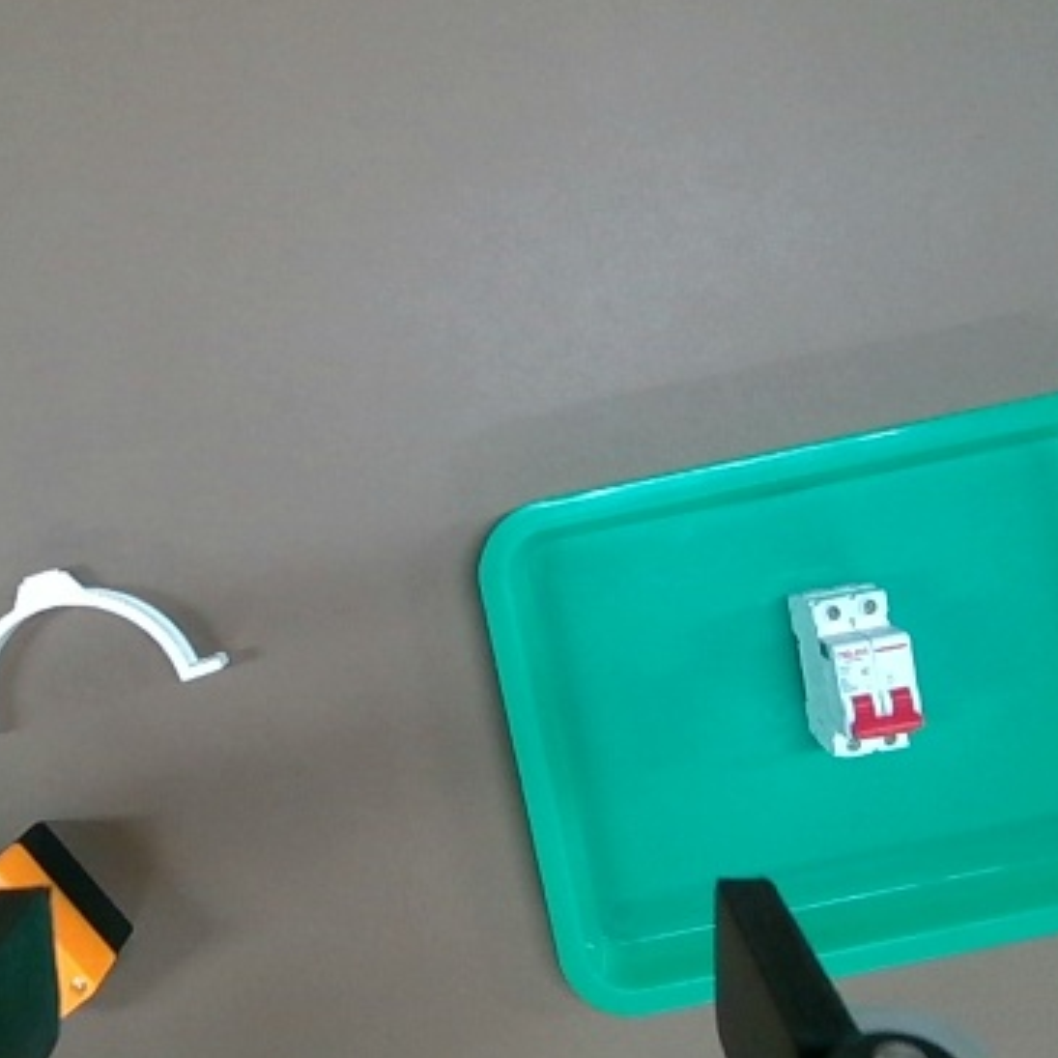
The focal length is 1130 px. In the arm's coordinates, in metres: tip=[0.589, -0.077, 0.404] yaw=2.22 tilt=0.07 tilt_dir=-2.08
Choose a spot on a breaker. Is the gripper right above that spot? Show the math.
Breaker: at (856, 673)
Spot straight below the gripper: (454, 571)
Gap right in the image ≈ 0.185 m
Gap up in the image ≈ -0.041 m
Image right, in the arm's axes = (cos(yaw), sin(yaw)) = (cos(2.22), sin(2.22)) = (-0.605, 0.797)
Image up, in the arm's axes = (-sin(yaw), cos(yaw)) = (-0.797, -0.605)
Move = gap right × image right + gap up × image up = 0.185 × (-0.605, 0.797) + (-0.041) × (-0.797, -0.605) = (-0.079, 0.172) m
New position = tip + move = (0.589, -0.077) + (-0.079, 0.172) = (0.510, 0.095) m
Length of the move = √((-0.079)² + 0.172²) = 0.189 m
Lined up (within 0.02 m)? 0.189 ≥ 0.02, so no
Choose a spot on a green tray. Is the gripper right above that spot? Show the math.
Green tray: at (685, 781)
Spot straight below the gripper: (454, 571)
Gap right in the image ≈ 0.118 m
Gap up in the image ≈ -0.111 m
Image right, in the arm's axes = (cos(yaw), sin(yaw)) = (cos(2.22), sin(2.22)) = (-0.605, 0.797)
Image up, in the arm's axes = (-sin(yaw), cos(yaw)) = (-0.797, -0.605)
Move = gap right × image right + gap up × image up = 0.118 × (-0.605, 0.797) + (-0.111) × (-0.797, -0.605) = (0.017, 0.161) m
New position = tip + move = (0.589, -0.077) + (0.017, 0.161) = (0.606, 0.084) m
Length of the move = √(0.017² + 0.161²) = 0.162 m
Lined up (within 0.02 m)? 0.162 ≥ 0.02, so no
